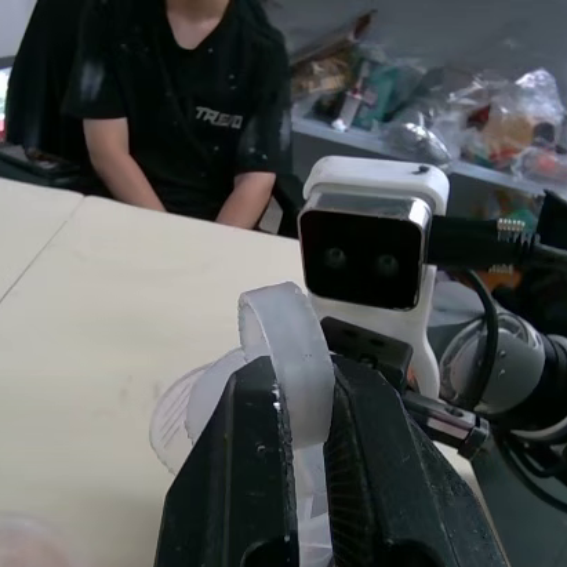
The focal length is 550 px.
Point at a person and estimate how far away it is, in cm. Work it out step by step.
Location: (177, 97)
Edges: (65, 115), (290, 115)
Span in pixels = 290 - 65 = 225 px
Real span ~ 42.1 cm
Depth = focal length * real span / span in pixels = 550 * 42.1 / 225 = 102.9 cm
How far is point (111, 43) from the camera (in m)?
0.959
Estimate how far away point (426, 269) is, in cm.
18.7
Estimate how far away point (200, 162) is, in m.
1.057
